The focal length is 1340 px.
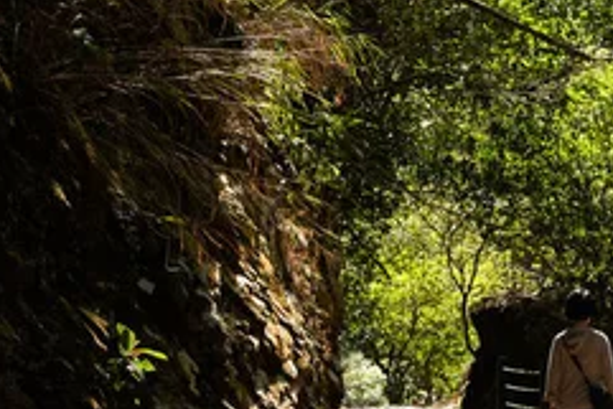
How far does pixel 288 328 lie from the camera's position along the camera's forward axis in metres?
8.87

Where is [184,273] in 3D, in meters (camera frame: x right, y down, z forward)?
(-0.59, 0.33, 6.51)

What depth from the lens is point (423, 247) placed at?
92.7ft

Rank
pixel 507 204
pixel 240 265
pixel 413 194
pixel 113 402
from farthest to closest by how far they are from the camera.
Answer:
1. pixel 507 204
2. pixel 413 194
3. pixel 240 265
4. pixel 113 402

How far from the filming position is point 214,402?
6.56 m

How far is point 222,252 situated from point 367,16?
430 cm

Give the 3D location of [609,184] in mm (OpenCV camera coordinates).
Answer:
(3724, -250, 16460)

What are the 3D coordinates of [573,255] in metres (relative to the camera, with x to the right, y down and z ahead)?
(3.41, 0.65, 17.08)

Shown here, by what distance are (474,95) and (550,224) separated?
528 centimetres

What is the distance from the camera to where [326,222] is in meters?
11.4

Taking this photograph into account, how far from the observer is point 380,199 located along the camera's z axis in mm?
12808

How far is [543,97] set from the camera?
12.3 m

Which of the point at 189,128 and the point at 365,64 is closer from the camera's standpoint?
the point at 189,128

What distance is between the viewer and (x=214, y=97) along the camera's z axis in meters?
6.13

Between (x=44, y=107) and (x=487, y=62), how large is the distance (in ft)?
22.3

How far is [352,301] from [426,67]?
17219 mm

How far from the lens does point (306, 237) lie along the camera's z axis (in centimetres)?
1004

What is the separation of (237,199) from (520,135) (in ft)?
28.1

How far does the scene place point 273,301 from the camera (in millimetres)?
8570

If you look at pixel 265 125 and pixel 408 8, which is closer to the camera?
pixel 265 125

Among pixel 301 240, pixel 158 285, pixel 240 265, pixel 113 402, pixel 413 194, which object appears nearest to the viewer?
pixel 113 402

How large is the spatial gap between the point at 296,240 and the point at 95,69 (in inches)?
162

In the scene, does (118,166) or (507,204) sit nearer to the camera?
(118,166)
